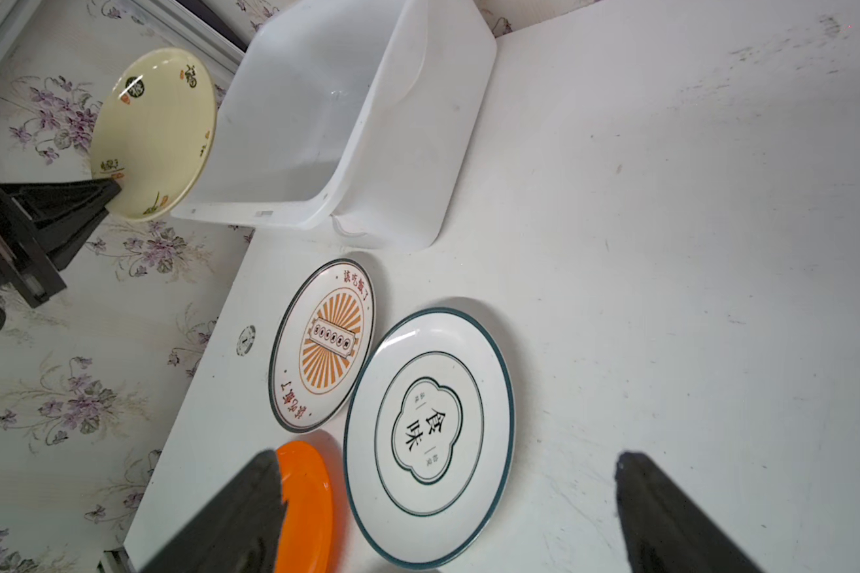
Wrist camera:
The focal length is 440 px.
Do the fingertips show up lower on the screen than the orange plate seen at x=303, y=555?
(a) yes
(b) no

b

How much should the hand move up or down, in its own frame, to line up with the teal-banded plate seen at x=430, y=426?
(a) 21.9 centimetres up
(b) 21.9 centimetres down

b

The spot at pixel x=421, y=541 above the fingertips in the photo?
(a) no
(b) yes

a

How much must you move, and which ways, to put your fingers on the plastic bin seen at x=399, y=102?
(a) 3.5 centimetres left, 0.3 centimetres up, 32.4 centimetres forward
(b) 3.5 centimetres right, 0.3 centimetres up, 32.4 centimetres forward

a

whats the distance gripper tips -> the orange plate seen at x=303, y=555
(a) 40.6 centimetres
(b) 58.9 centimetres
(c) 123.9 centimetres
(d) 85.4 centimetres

a

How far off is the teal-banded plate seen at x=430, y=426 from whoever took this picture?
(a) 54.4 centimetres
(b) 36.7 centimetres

b

